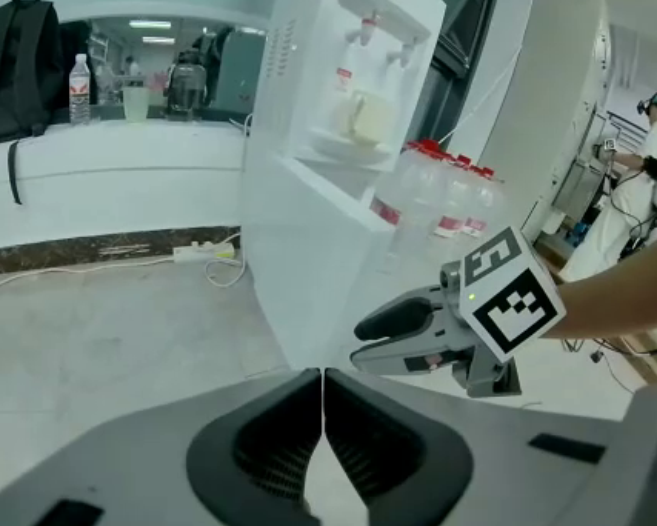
- Check if pixel (299, 109) is closer to camera than pixel (443, 49). True or false?
- true
- Compare the depth of pixel (450, 77) and the dispenser near (340, 88). Which is farther? It may not be in the frame, in which case answer "NOT_FOUND".
- pixel (450, 77)
- Compared with pixel (303, 63), is pixel (260, 119) closer to the camera? True or false?
- false
